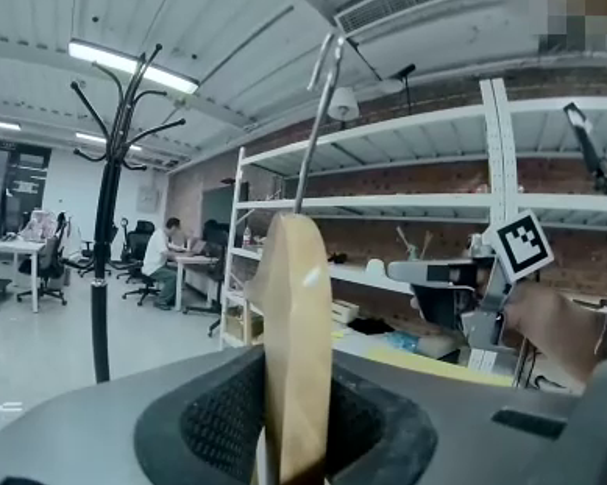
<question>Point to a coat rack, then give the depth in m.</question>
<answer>[106, 226], 0.54 m</answer>
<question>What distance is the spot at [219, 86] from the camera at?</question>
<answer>2.37 m.</answer>
